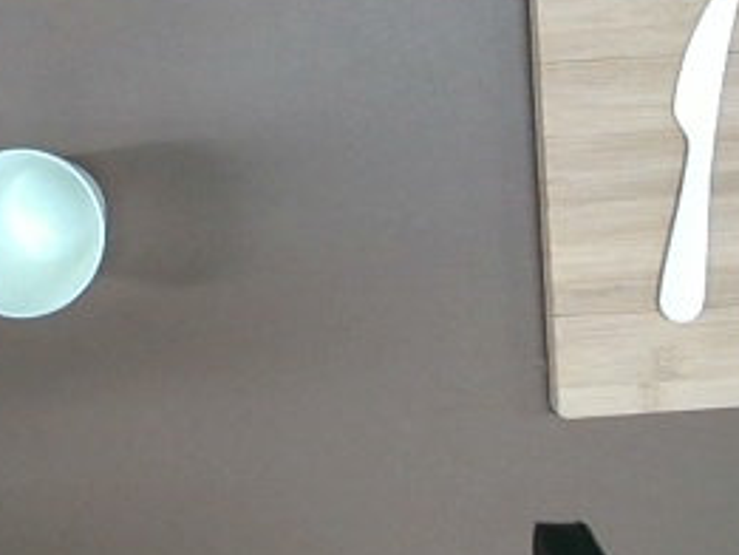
What's the camera's distance to the spot at (615, 171)? Reply in plain English.
The spot at (615, 171) appears at a camera distance of 57.6 centimeters.
i need the depth for the spot at (553, 97)
Reply in plain English.
Looking through the camera, the spot at (553, 97) is about 56.8 centimeters away.
Let me know the depth of the spot at (15, 426). Reply in plain English.
Along the camera's viewing axis, the spot at (15, 426) is 58.4 centimeters out.
What is the distance between the camera and the spot at (145, 109)? Reply in plain English.
The camera is separated from the spot at (145, 109) by 56.0 centimeters.
Distance from camera to the spot at (188, 525): does it exceed 31 centimeters? Yes or no?
yes
what is distance between the spot at (145, 109) and the spot at (176, 395)
Reply in plain English.
The vector from the spot at (145, 109) to the spot at (176, 395) has a length of 15.3 centimeters.
